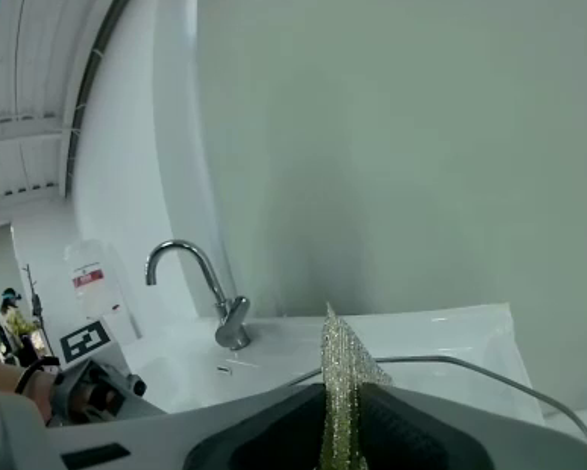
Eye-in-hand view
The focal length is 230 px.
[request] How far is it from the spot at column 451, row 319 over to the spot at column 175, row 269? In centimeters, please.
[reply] Straight line: 76.6cm.
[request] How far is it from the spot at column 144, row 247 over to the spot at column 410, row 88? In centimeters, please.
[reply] Straight line: 101.7cm.
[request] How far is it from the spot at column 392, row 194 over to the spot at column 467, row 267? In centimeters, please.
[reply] Straight line: 21.9cm.
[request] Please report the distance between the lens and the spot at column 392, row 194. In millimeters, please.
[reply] Roughly 450mm.
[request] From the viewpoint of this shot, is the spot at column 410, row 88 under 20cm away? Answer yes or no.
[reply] No
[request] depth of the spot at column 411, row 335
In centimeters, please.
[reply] I'd estimate 29.3cm.
